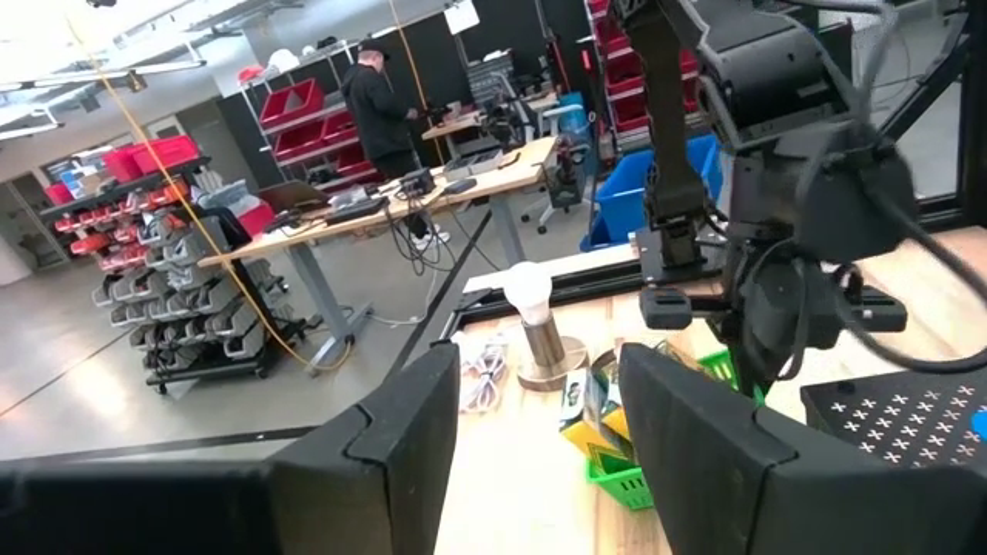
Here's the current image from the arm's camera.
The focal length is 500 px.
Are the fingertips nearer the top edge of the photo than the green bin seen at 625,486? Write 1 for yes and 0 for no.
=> 1
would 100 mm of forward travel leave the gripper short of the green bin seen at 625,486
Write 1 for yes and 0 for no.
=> 1
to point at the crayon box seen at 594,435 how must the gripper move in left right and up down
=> right by 66 mm; down by 194 mm
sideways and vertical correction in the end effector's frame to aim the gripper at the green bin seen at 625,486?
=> right by 94 mm; down by 243 mm
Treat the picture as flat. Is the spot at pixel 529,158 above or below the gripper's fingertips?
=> above
